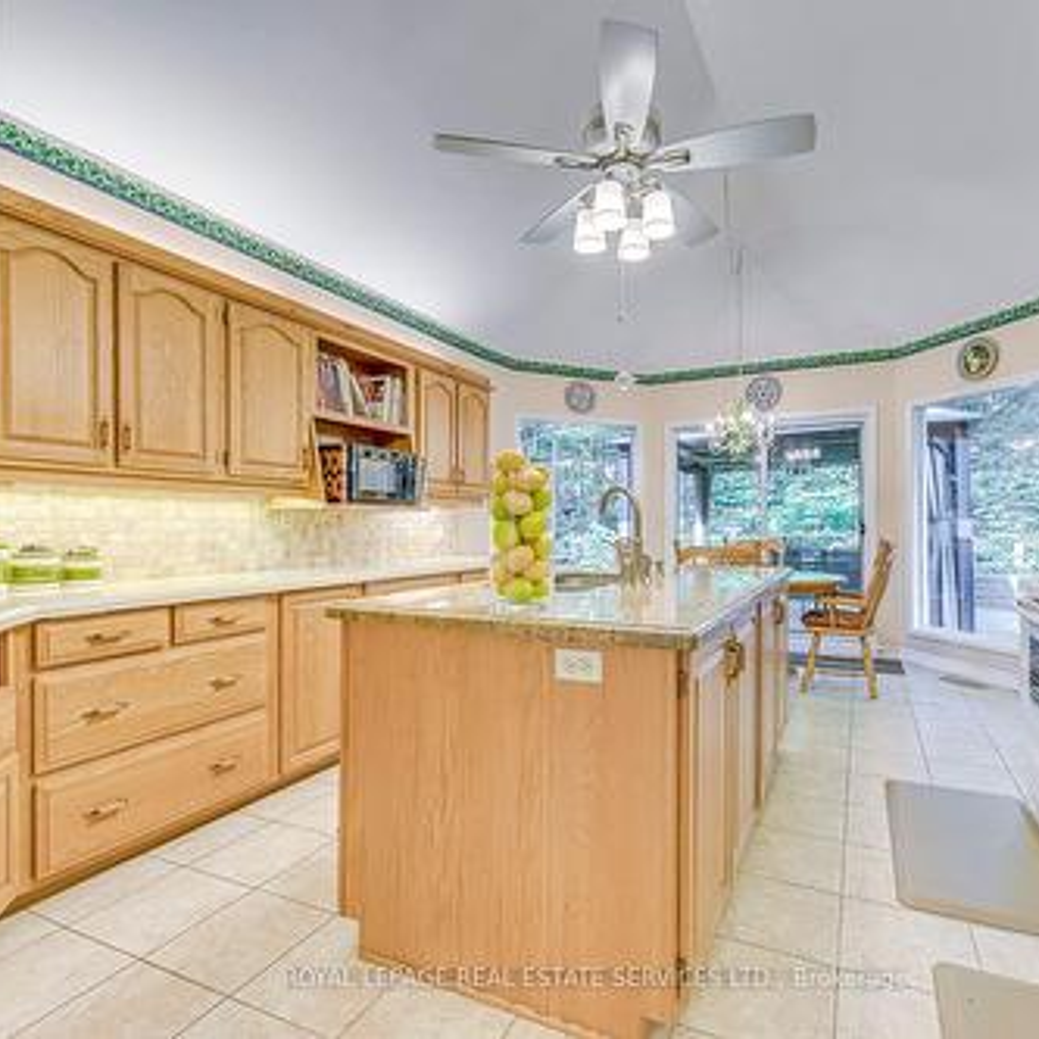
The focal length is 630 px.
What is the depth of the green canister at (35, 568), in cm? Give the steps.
Endpoints: (9, 569), (63, 569)
True size ≈ 18.3 cm
Size in pixels = 63 − 9 = 54 px
Depth = focal length × true size / size in pixels = 630 × 18.3 / 54 = 213.5 cm
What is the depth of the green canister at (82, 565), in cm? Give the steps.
Endpoints: (60, 568), (105, 568)
True size ≈ 16.3 cm
Size in pixels = 105 − 60 = 45 px
Depth = focal length × true size / size in pixels = 630 × 16.3 / 45 = 228.2 cm
